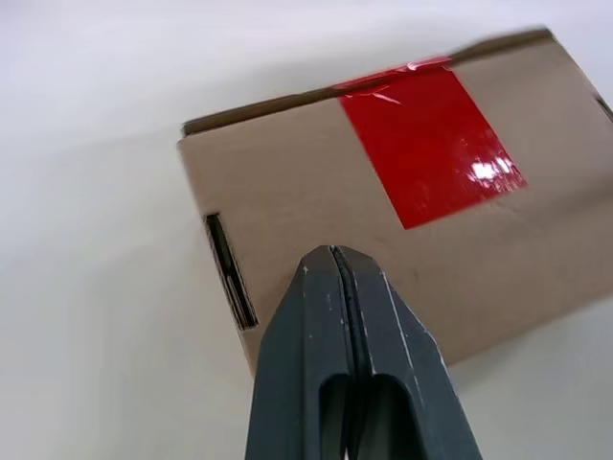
How far does the camera sit from the surface at column 425, row 132? No need to be exact. Answer in a sentence.
In this image, the depth of the surface at column 425, row 132 is roughly 117 millimetres.
What depth would a depth sensor at the camera report for the surface at column 271, row 288? No need to be exact. Answer in a sentence.
In camera coordinates, the surface at column 271, row 288 has a depth of 98 millimetres.
Estimate how far from the lens the surface at column 438, row 158 is. No need to be exact. Answer in a sentence.
The estimated depth of the surface at column 438, row 158 from the camera is 114 millimetres.
